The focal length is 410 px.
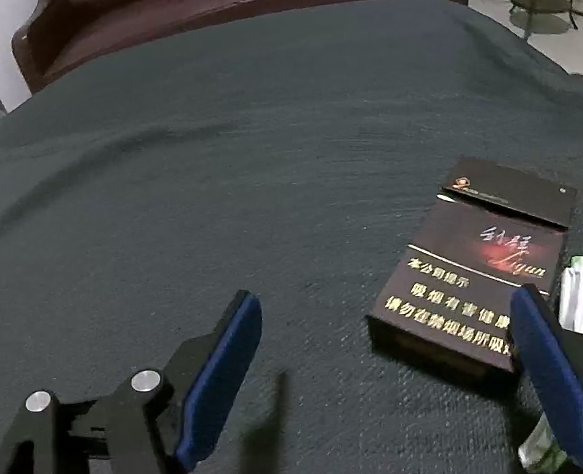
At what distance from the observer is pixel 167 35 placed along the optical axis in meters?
1.280

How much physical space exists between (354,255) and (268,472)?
9.1 centimetres

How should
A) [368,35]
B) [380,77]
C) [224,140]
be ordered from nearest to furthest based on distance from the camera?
[224,140] → [380,77] → [368,35]

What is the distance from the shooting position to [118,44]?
1.270m

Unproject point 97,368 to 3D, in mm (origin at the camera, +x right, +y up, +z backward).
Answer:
(-87, -57, -160)

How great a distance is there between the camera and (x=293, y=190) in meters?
0.198

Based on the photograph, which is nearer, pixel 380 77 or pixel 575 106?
pixel 575 106

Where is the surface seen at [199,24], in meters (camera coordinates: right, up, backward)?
(-0.353, 0.712, -1.278)

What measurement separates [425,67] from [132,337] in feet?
0.881

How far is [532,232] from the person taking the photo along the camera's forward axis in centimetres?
12.6

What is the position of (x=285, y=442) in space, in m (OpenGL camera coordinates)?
(-0.005, -0.068, -0.126)

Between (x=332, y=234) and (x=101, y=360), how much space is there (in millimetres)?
117

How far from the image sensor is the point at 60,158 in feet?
0.887

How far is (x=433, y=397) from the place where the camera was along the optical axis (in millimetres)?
123

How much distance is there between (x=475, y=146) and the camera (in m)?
0.187

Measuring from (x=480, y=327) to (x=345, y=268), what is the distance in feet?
0.210

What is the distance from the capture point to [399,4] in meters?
0.373

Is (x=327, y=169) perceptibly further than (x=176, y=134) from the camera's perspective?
No

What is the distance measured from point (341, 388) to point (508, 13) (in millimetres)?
1920

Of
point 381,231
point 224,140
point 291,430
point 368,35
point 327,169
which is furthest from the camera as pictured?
point 368,35

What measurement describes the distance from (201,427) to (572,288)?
11.3 cm

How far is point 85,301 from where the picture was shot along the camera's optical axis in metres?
0.185
